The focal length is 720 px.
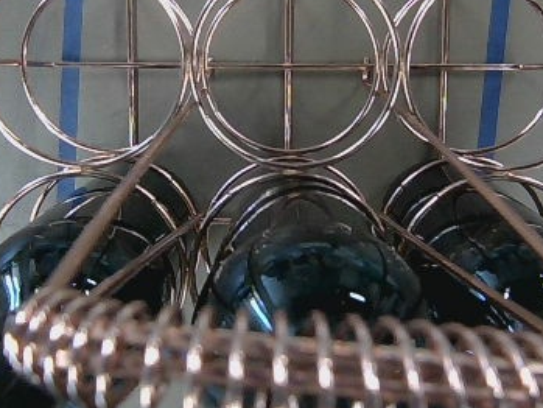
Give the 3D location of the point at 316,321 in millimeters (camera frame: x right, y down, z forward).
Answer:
(10, 27, 167)

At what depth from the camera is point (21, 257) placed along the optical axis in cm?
25.6

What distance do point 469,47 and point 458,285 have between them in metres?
0.181

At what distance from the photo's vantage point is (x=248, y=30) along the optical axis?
0.396 metres

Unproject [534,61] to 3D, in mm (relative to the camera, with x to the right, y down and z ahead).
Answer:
(148, -80, 397)

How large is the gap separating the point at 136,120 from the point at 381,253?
0.246 metres

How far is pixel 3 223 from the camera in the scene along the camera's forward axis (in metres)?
0.421

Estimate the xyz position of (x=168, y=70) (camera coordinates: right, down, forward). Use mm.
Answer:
(-58, -75, 402)

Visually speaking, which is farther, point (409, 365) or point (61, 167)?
point (61, 167)

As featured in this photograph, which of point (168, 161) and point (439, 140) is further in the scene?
point (168, 161)

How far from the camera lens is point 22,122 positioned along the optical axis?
1.346 feet

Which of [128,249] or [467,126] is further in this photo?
[467,126]

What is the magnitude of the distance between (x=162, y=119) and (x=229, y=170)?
0.157 ft

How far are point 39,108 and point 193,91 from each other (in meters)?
0.090

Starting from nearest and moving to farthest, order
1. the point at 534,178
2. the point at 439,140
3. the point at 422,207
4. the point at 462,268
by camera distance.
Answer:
1. the point at 462,268
2. the point at 422,207
3. the point at 439,140
4. the point at 534,178

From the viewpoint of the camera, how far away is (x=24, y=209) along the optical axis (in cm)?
41.9

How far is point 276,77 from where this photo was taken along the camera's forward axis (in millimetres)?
400

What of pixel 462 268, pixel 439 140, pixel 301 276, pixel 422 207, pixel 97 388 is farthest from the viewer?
pixel 439 140

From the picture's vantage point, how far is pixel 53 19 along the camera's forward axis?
1.309ft

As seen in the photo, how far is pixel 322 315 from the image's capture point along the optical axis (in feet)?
0.586

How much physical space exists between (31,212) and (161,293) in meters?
0.178

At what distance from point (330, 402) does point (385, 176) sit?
31.4 centimetres

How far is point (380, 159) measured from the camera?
407mm
